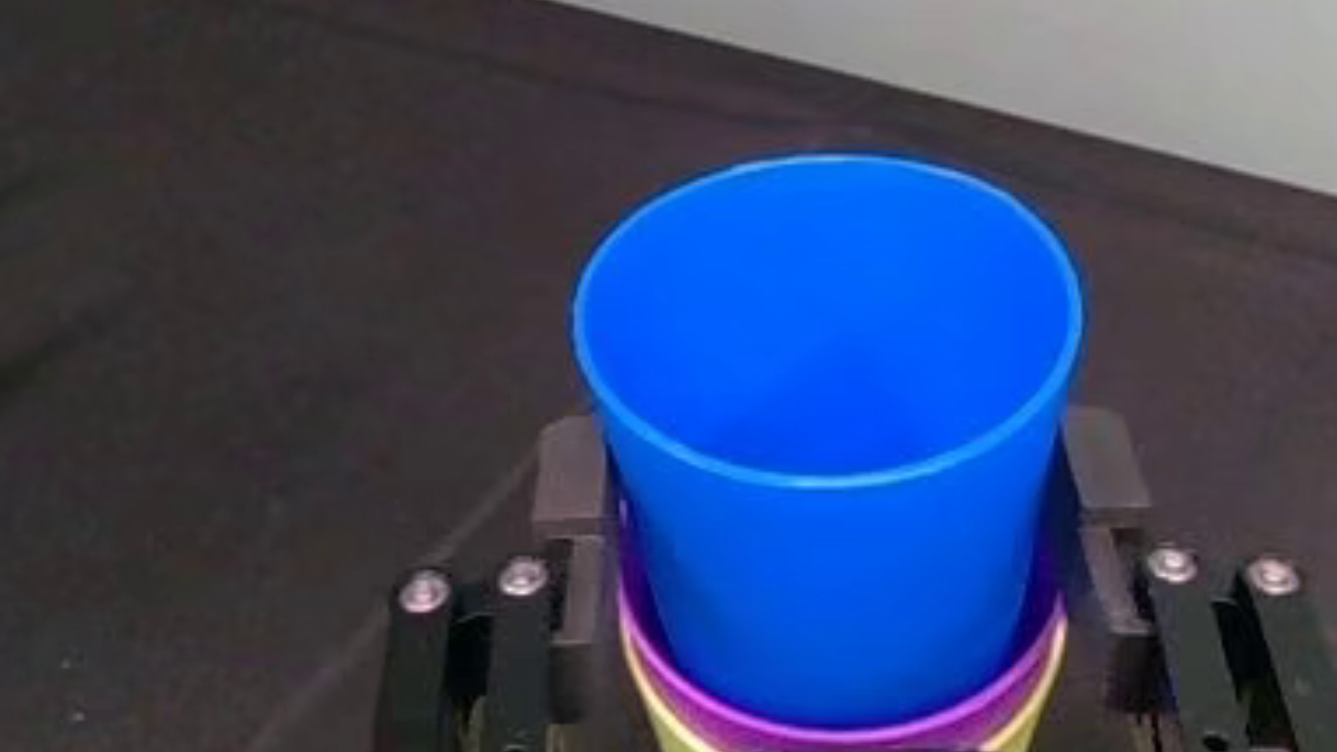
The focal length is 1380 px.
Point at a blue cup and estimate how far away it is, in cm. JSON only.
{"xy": [827, 341], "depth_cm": 20.6}
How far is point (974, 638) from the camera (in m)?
0.17
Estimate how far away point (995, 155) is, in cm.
43.4
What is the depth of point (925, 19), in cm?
78.2
